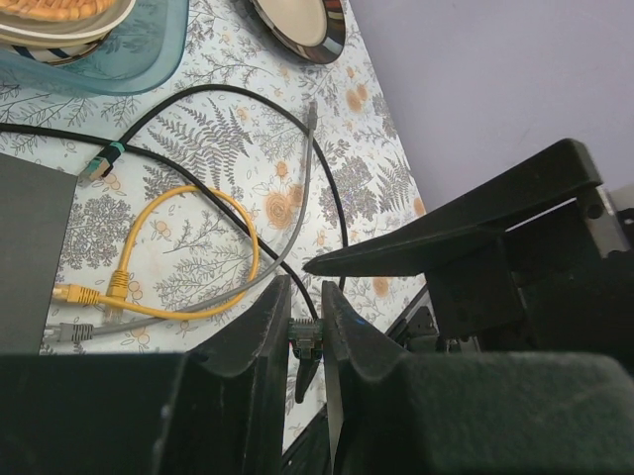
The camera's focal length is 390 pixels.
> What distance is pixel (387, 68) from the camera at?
It's about 73.7 centimetres away.
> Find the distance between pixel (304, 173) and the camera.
The depth is 52.1 centimetres.
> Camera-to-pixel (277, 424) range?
Around 8.9 centimetres.
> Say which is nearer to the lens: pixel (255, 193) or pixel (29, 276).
pixel (29, 276)
